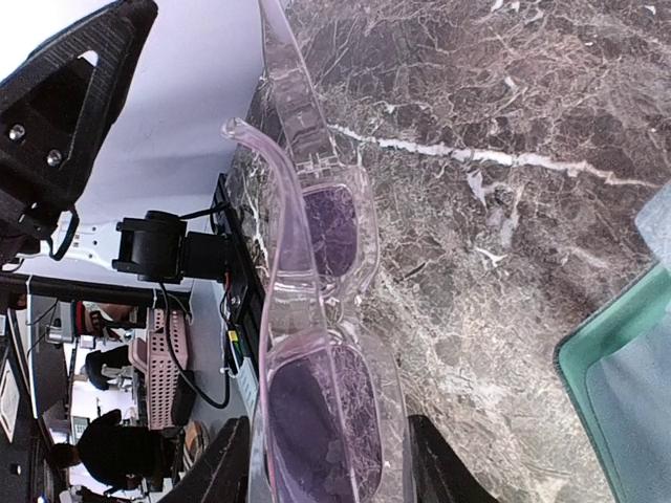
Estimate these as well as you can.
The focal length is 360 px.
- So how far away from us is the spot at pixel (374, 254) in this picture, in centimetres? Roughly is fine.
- 22 centimetres.
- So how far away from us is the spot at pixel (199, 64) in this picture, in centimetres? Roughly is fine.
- 49 centimetres.
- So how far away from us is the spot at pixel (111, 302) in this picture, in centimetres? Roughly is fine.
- 65 centimetres.
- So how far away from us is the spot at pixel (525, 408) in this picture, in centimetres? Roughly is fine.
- 13 centimetres.
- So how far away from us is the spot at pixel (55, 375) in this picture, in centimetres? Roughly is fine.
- 75 centimetres.
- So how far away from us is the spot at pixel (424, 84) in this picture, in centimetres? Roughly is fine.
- 20 centimetres.
